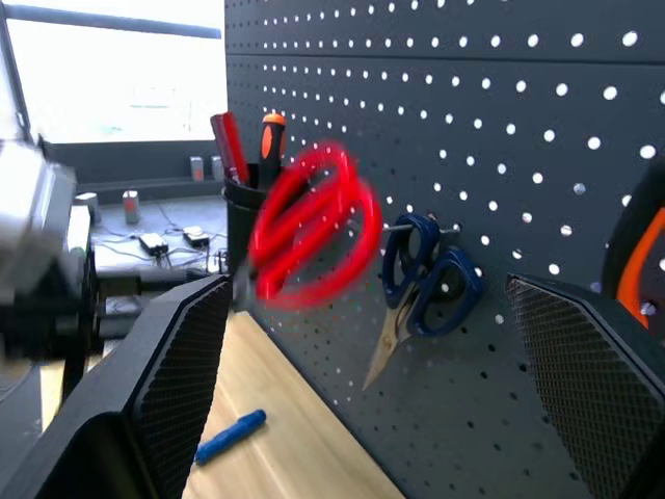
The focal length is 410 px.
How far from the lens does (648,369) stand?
0.202ft

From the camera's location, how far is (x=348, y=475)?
403mm

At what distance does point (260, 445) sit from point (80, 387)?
1.354ft

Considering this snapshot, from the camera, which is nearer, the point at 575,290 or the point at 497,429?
the point at 575,290

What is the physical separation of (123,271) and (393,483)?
33.5cm

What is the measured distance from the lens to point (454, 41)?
0.872ft

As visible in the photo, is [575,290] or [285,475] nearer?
[575,290]

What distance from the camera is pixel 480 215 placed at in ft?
0.89

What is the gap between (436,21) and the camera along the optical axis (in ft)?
0.90

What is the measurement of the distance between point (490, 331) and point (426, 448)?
0.513ft

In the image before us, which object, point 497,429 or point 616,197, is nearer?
point 616,197

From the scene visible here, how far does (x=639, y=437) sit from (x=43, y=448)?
0.09 metres

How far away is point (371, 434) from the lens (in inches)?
17.44

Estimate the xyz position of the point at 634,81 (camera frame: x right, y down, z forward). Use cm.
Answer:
(14.3, -7.8, 18.9)

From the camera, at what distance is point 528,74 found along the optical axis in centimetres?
22.9

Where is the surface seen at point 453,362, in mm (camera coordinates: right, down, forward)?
(99, 90, 320)

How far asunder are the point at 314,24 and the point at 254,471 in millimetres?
442

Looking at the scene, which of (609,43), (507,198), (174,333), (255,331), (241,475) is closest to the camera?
(174,333)

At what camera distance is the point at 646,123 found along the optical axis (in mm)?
188

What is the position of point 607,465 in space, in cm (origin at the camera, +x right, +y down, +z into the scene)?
(4.7, 3.7, 6.8)

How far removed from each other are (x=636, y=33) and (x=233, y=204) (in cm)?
31.7

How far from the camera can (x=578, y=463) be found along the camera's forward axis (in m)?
0.08

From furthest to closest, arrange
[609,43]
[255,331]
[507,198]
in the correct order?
[255,331], [507,198], [609,43]
